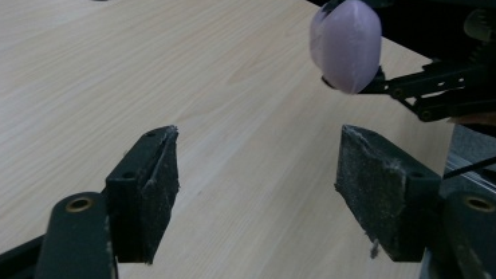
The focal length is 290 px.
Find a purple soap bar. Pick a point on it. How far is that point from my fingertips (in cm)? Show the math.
Where the fingertips would meet: at (260, 141), depth ≈ 11.2 cm
Purple soap bar: at (346, 34), depth ≈ 15.5 cm
Forward = object depth − fingertip depth = 15.5 − 11.2 = 4.3 cm
Right of the fingertips ≈ 5.0 cm
Down from the fingertips ≈ -5.5 cm
Straight-line distance = √(forward² + right² + down²) = √(4.3² + 5.0² + (-5.5)²) = 8.6 cm
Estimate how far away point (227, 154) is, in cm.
28.6
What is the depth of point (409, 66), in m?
0.427
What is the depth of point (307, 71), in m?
0.389
